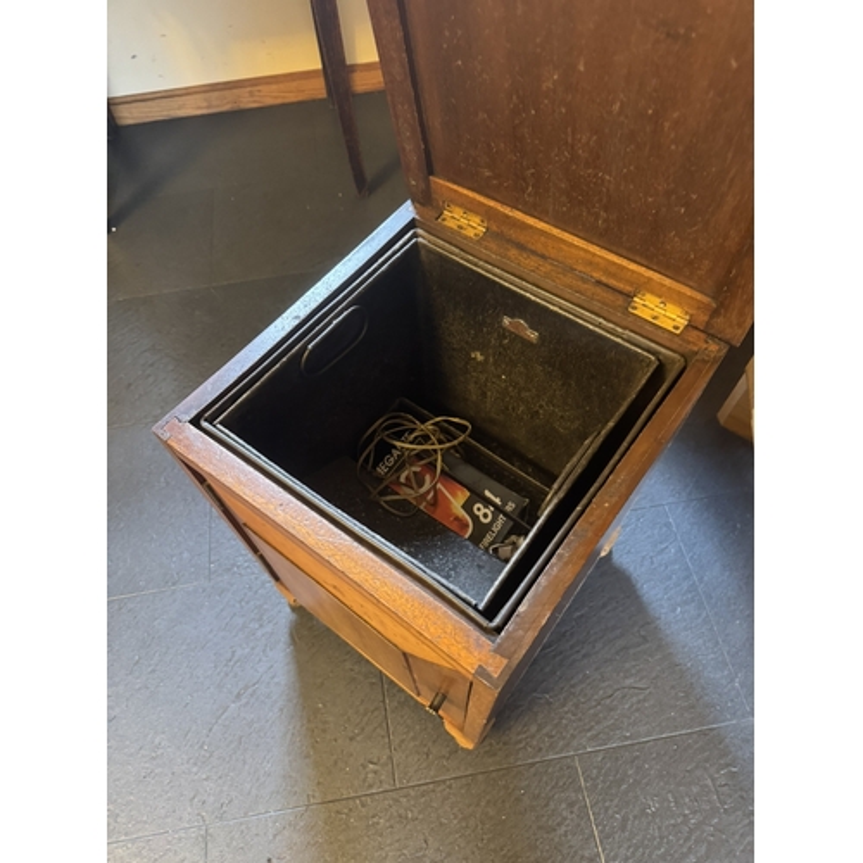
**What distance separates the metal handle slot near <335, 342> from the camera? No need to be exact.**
I'd say 36 inches.

